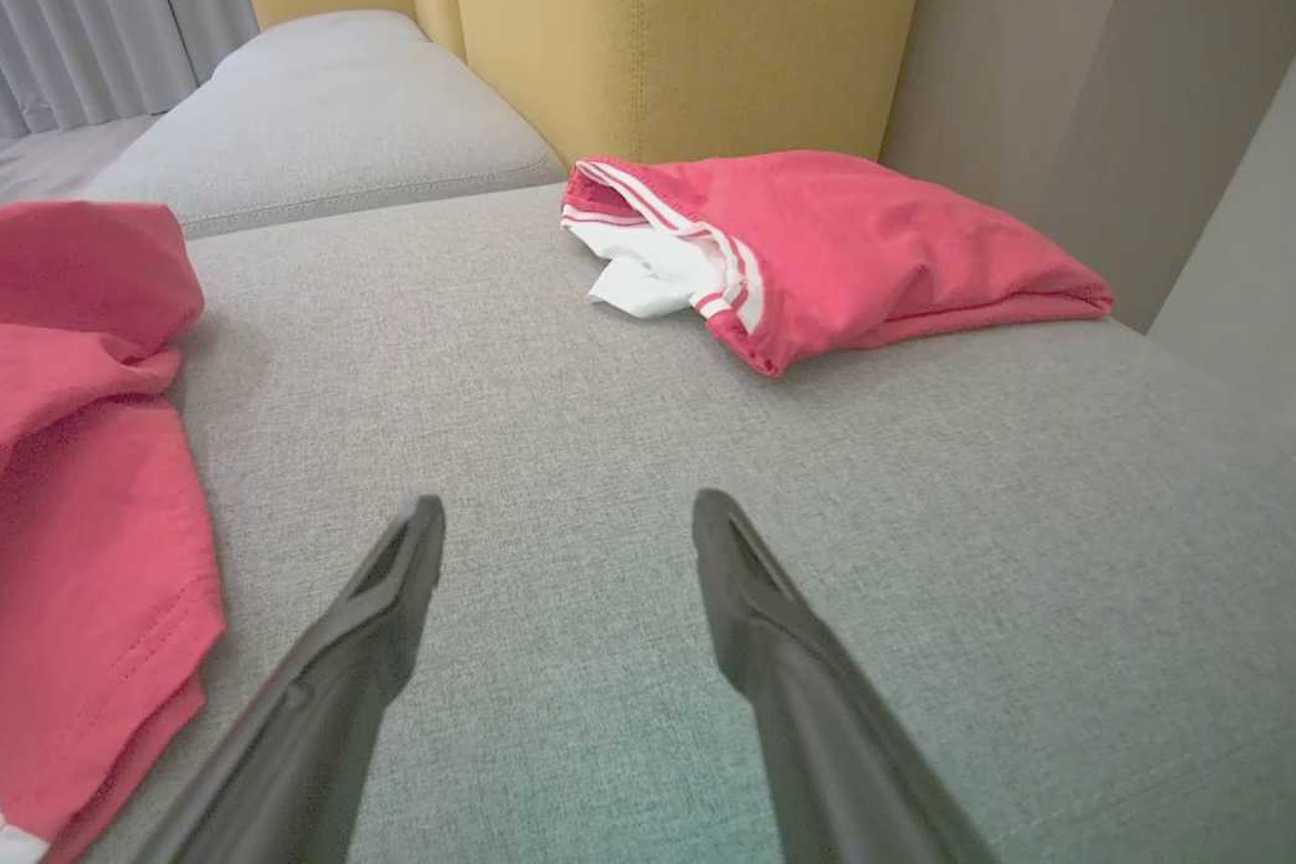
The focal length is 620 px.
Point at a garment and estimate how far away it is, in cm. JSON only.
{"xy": [828, 254], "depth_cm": 25.7}
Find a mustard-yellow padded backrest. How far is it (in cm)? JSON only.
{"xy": [661, 60], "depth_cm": 54.3}
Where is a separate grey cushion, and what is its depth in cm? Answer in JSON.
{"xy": [343, 120], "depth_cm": 71.3}
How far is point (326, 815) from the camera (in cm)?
6.4
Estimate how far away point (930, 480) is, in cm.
20.5
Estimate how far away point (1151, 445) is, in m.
0.22
